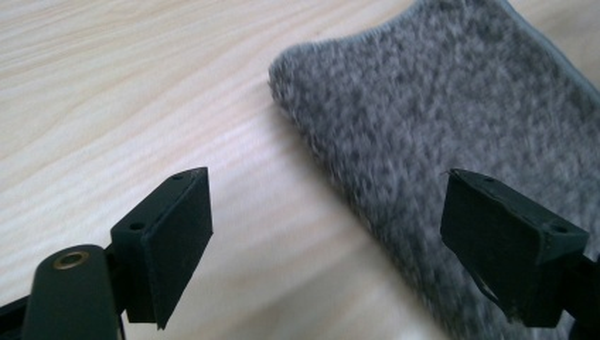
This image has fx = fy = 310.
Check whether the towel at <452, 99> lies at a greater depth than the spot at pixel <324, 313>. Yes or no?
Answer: yes
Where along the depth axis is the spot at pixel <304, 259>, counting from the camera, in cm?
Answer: ~13.0cm
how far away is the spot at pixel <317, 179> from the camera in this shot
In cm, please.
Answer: ~14.5cm
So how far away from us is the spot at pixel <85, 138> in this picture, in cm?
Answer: ~14.5cm
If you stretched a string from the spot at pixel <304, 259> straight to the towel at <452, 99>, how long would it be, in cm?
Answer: ~11.3cm
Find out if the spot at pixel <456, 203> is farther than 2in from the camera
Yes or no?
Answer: yes
